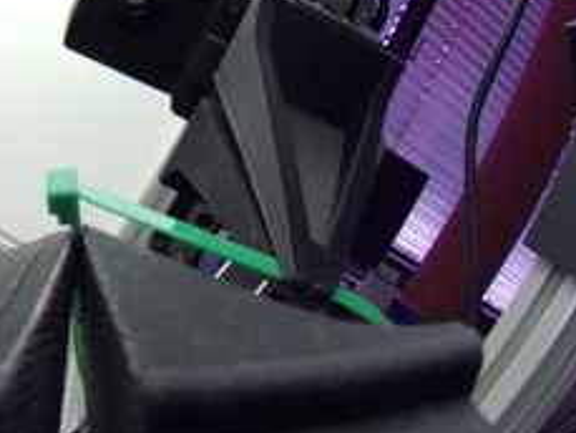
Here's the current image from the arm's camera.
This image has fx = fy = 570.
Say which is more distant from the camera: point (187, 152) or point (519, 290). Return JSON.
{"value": "point (519, 290)"}

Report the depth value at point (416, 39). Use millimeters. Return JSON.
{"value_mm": 2608}

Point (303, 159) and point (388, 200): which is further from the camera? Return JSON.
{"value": "point (388, 200)"}

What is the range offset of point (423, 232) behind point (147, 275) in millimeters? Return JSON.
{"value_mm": 2971}

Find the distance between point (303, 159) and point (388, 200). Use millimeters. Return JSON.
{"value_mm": 1970}

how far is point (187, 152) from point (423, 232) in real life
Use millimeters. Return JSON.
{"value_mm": 2987}

